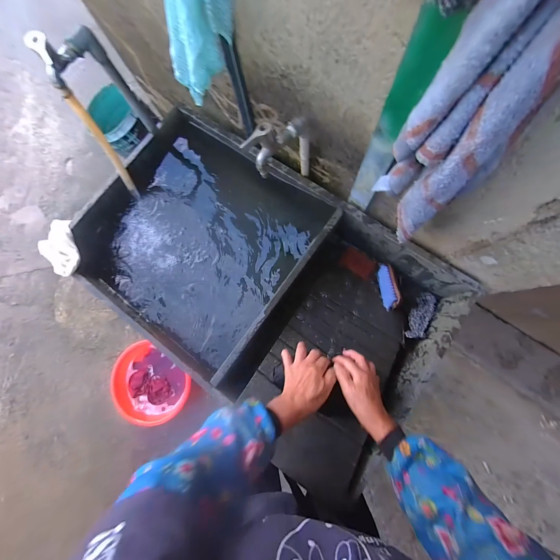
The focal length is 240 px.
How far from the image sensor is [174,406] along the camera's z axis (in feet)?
3.637

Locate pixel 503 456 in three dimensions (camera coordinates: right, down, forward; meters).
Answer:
(0.923, 0.730, 1.008)

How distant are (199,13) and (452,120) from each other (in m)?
0.363

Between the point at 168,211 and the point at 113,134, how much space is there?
68.3cm

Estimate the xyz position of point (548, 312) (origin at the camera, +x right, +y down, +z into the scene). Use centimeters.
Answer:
(107.2, 13.1, 97.6)

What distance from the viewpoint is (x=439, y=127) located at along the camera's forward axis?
26.1cm

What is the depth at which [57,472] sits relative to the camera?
3.822 feet

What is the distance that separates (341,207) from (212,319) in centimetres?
42.5

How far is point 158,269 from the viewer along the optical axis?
651mm

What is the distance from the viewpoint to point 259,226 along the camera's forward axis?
64.8 centimetres

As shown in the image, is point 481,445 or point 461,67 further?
point 481,445

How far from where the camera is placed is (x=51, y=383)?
4.023ft

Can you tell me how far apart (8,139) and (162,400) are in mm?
1721

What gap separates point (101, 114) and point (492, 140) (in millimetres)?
1531

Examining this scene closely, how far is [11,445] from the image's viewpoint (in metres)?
1.202

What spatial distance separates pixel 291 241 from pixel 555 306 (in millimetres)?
1081

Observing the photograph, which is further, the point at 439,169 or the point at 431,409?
the point at 431,409

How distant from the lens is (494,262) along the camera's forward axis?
0.476 meters

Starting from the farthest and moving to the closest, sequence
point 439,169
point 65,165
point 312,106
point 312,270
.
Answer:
point 65,165 > point 312,270 > point 312,106 > point 439,169

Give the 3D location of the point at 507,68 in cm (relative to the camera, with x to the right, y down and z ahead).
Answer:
(18.7, -17.4, 20.0)

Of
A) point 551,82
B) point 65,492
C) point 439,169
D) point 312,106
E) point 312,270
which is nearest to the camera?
point 551,82

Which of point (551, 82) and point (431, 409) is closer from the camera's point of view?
point (551, 82)

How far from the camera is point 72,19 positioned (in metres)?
1.396
